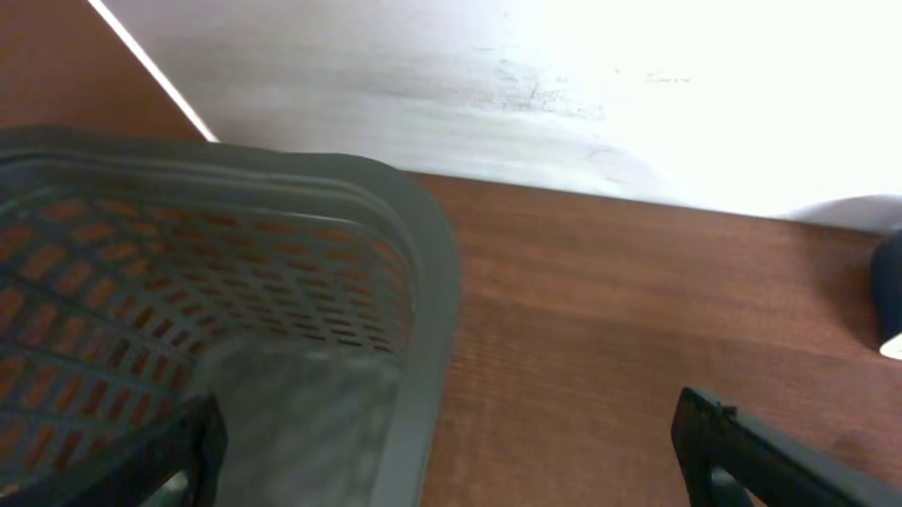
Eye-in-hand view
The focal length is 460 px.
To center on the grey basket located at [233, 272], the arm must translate left.
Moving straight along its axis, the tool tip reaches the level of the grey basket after 9 inches.
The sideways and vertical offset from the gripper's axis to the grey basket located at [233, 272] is 6 inches to the left and 3 inches down.
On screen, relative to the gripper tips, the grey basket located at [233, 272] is higher.
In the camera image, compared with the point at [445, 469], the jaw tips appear higher.
